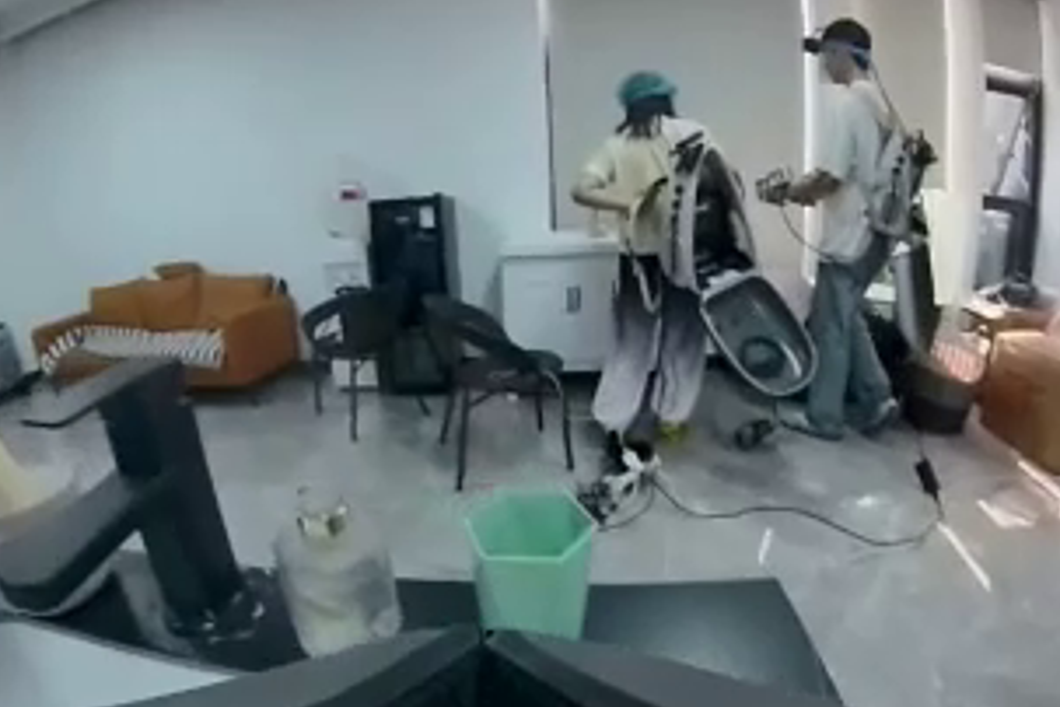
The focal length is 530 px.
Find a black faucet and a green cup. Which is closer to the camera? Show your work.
Black faucet: at (180, 488), depth ≈ 29.9 cm
Green cup: at (526, 561), depth ≈ 25.8 cm
Comparison: 25.8 < 29.9
Closer: green cup
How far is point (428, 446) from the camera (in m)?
2.28
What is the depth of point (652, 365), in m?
2.01
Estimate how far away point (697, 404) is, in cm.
251.8
